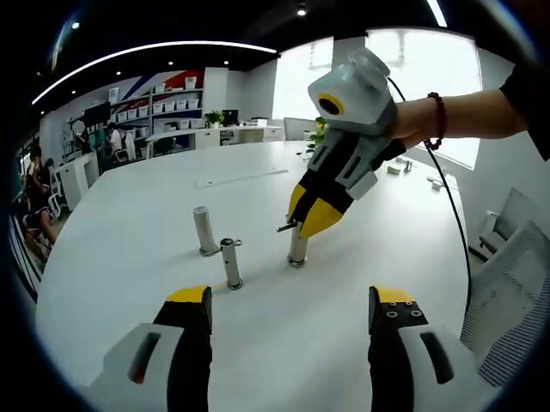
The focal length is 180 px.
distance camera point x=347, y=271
21.7 cm
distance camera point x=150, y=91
303.3 cm
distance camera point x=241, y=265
21.6 cm
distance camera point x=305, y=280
20.2 cm
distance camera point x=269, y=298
17.7 cm
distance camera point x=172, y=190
40.0 cm
